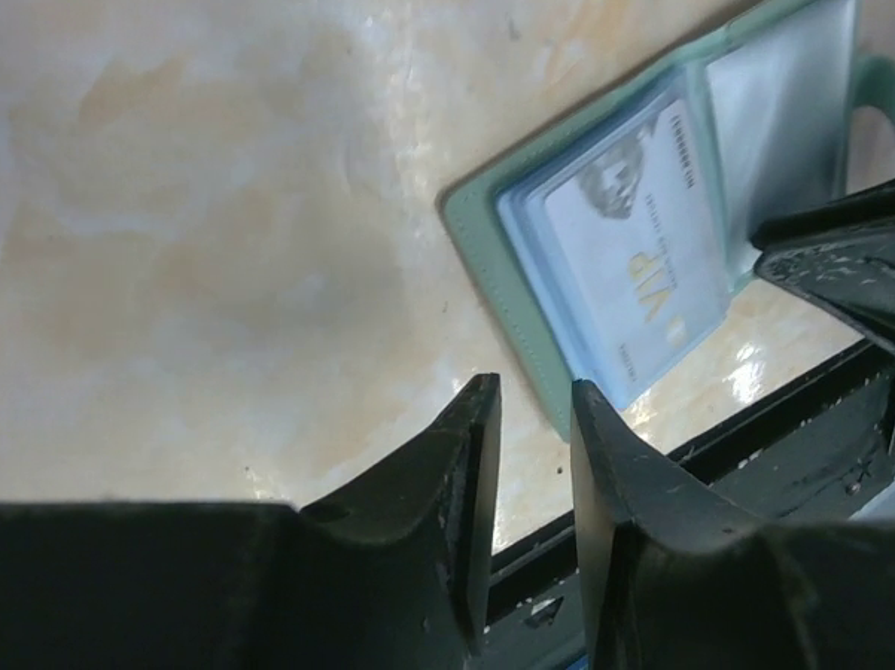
1. If you stood beside the camera facing the same way as the lens, which side is the card holder at 772,81 on, left or right?
right
2. Where should a robot be, right or left of the card holder at 772,81, to push it away from the side edge of the picture it's nearest?
right
